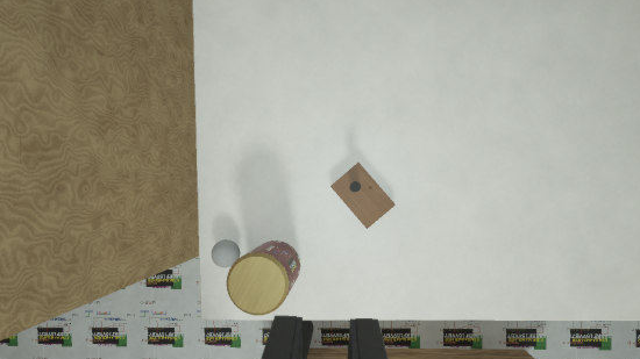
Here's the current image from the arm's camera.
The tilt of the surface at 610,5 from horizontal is 0°.
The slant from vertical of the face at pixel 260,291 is 90°.
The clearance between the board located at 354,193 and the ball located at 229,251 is 15.8 centimetres.
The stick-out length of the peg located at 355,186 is 4.1 centimetres.
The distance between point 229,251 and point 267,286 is 10.5 centimetres.
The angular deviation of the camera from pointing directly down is 5°.
